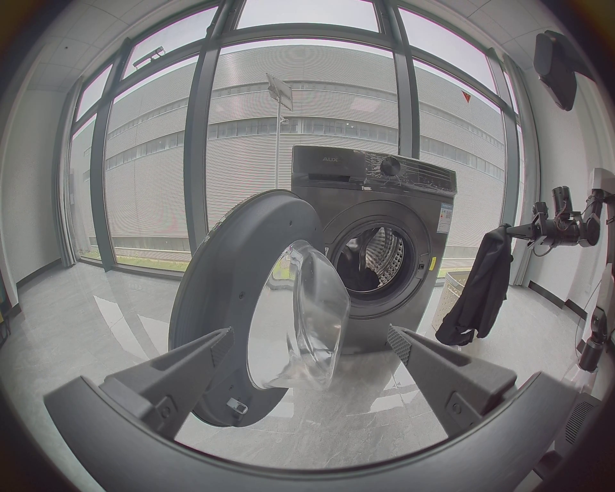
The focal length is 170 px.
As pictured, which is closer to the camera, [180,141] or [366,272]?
[366,272]

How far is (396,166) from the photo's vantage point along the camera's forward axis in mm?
443

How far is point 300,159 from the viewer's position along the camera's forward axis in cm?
44.3

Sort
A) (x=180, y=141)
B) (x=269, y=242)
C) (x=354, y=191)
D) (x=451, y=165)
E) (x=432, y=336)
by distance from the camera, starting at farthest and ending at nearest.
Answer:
(x=451, y=165) > (x=180, y=141) > (x=432, y=336) > (x=354, y=191) > (x=269, y=242)

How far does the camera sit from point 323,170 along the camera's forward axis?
44.7 cm

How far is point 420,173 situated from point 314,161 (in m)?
0.347

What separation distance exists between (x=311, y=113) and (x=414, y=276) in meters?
1.144

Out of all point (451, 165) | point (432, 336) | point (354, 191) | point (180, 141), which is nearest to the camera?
point (354, 191)

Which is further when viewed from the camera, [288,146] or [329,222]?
[288,146]

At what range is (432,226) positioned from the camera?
50.5 centimetres

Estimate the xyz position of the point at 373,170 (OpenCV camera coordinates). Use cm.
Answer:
(19.9, -22.2, 44.7)

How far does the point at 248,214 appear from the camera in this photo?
0.575 feet

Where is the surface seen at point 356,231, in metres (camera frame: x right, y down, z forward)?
(0.158, -0.046, 0.514)

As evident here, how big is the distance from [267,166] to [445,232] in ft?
3.498

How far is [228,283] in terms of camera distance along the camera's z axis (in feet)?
0.479

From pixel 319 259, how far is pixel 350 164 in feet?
0.987

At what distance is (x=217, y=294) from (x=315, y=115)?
123.2 cm

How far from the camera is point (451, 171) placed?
1.474 ft

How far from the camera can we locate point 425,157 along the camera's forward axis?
3.263ft

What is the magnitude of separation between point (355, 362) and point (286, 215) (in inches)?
29.77

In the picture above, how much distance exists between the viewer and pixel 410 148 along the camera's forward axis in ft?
2.914

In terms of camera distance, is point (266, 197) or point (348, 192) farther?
point (348, 192)

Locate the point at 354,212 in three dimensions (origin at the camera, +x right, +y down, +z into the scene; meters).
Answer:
(0.147, -0.101, 0.495)
